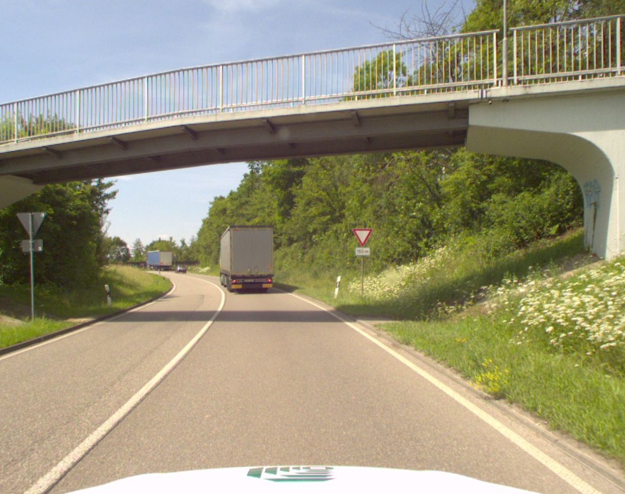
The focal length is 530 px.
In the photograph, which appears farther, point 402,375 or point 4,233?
point 4,233

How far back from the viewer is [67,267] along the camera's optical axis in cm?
2582

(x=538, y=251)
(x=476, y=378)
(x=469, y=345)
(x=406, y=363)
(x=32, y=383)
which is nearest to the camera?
(x=476, y=378)

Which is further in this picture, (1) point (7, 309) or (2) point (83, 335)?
(1) point (7, 309)

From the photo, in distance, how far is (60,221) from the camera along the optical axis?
22871mm

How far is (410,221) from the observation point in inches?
952

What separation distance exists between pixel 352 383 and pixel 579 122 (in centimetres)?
857

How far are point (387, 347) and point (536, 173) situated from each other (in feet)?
38.2

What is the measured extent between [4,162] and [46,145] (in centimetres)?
241

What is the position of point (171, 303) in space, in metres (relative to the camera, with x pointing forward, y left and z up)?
(24.48, 6.69, -2.64)

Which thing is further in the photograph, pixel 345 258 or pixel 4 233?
pixel 345 258

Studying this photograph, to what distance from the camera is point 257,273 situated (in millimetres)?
29931

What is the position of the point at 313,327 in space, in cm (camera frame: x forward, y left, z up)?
(1335, 2, -201)

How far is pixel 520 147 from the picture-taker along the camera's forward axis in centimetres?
1395

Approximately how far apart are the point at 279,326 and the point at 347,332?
2.14 meters

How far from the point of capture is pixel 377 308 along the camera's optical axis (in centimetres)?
1645

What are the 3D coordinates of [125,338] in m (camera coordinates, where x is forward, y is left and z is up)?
(11.93, 4.36, -2.10)

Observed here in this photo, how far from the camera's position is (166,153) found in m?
15.0

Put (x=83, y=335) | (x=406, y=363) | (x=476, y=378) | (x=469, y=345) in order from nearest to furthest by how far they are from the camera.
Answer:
(x=476, y=378) < (x=406, y=363) < (x=469, y=345) < (x=83, y=335)

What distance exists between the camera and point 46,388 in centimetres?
681

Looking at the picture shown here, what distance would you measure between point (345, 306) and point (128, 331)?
23.3 feet

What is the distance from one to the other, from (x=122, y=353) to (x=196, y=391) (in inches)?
151

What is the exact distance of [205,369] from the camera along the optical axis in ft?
26.0
